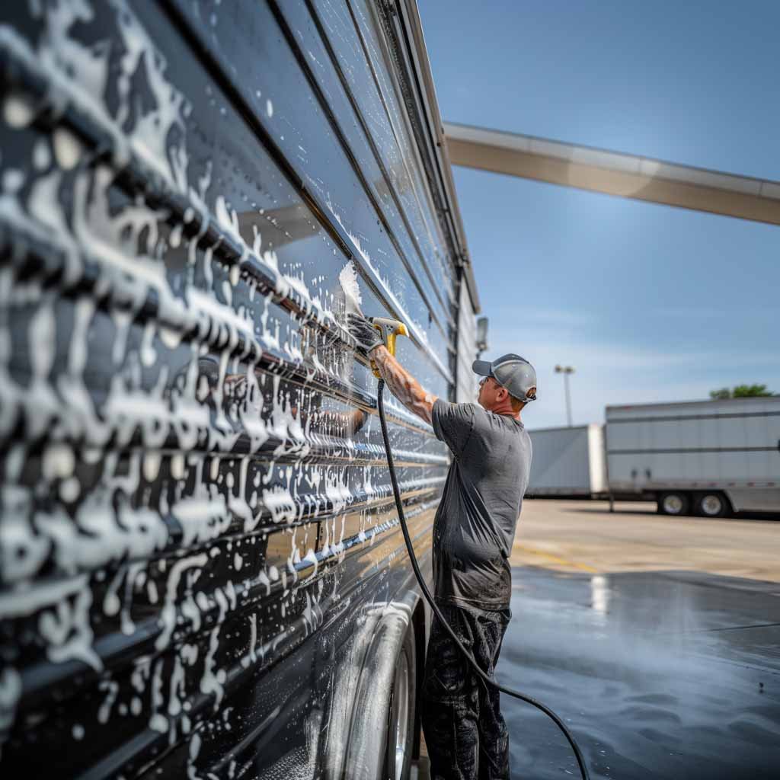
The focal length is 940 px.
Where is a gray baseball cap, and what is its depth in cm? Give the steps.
Location: (510, 375)
Edges: (474, 360), (535, 387)
Span in pixels = √((535 − 474)² + (387 − 360)²) = 67 px
True span ≈ 25.0 cm
Depth = focal length × true span / span in pixels = 940 × 25.0 / 67 = 350.7 cm
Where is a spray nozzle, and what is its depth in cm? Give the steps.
Location: (387, 335)
Edges: (378, 378), (390, 319)
Span in pixels = √((390 − 378)² + (378 − 319)²) = 60 px
True span ≈ 18.8 cm
Depth = focal length × true span / span in pixels = 940 × 18.8 / 60 = 294.5 cm
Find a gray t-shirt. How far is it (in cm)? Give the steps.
Location: (478, 503)
Edges: (474, 605), (483, 410)
Span in pixels = √((483 − 474)² + (605 − 410)²) = 195 px
True span ≈ 70.6 cm
Depth = focal length × true span / span in pixels = 940 × 70.6 / 195 = 340.3 cm
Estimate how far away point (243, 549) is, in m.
1.968
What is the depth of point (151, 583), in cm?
173.1
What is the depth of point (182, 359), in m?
1.783
